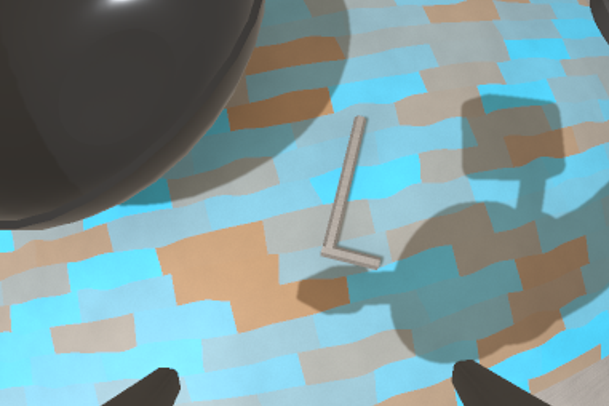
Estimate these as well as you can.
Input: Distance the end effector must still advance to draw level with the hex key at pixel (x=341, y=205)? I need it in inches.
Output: About 3.3 inches, forward only.
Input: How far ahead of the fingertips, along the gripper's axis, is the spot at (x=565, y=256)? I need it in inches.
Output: Around 3.2 inches forward.
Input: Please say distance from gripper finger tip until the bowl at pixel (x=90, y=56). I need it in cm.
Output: Distance is 21.7 centimeters.
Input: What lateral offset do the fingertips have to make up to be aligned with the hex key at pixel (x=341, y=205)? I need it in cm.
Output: That's 1.3 centimeters to the right.
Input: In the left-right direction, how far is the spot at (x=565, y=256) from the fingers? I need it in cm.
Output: I'd say 13.6 centimeters to the right.
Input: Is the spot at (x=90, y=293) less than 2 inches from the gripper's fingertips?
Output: no
